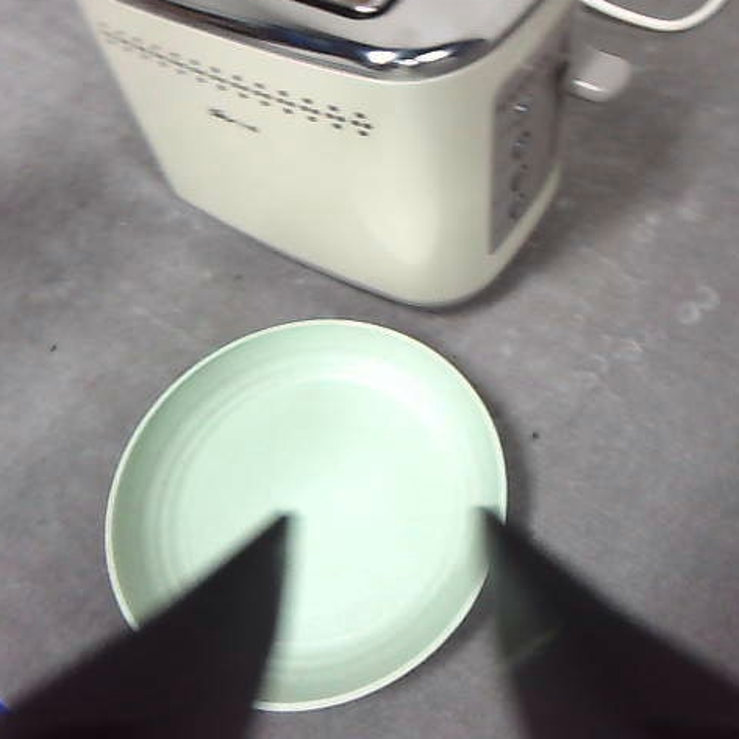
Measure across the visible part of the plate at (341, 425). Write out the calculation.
Actual size ≈ 19.3 cm
Edge pixels: (155, 405), (468, 608)
Size in the image = sqrt((468 - 155)^2 + (608 - 405)^2) = 373 px
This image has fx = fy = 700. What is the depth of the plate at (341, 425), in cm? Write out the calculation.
Distance = focal length * actual size / size in the image = 700 * 19.3 / 373 = 36.2 cm
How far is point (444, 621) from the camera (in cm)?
31.5
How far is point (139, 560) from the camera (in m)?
0.351
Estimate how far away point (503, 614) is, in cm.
10.2
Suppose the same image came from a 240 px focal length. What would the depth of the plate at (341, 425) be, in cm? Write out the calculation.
Distance = focal length * actual size / size in the image = 240 * 19.3 / 373 = 12.4 cm
